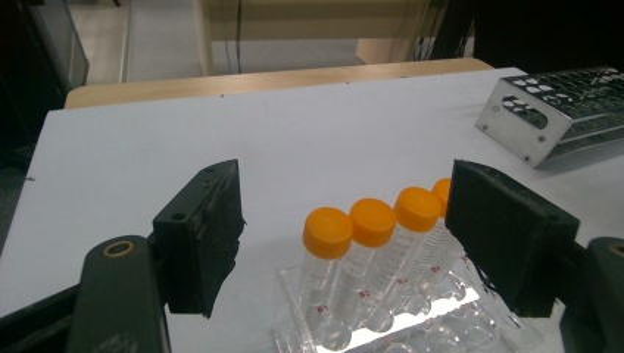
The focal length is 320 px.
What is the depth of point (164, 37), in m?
2.327
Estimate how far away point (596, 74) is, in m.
0.456
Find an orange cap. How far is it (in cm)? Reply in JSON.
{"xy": [328, 230], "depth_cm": 13.1}
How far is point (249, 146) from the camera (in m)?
0.359
